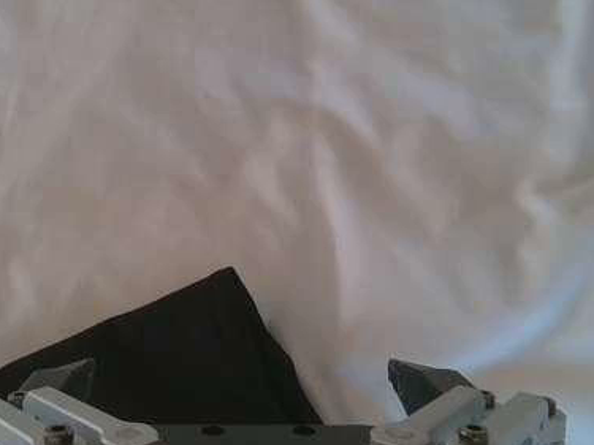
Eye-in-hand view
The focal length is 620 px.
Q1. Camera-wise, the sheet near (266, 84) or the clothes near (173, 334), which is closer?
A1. That would be the clothes.

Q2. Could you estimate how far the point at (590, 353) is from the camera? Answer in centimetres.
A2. I'd say 28 cm.

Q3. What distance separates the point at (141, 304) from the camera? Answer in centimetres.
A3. About 33 cm.

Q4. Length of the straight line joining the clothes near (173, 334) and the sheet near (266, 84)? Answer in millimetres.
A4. About 187 mm, straight-line.

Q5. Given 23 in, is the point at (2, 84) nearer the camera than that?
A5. yes

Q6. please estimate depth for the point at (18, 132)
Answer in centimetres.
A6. 41 cm from the camera.

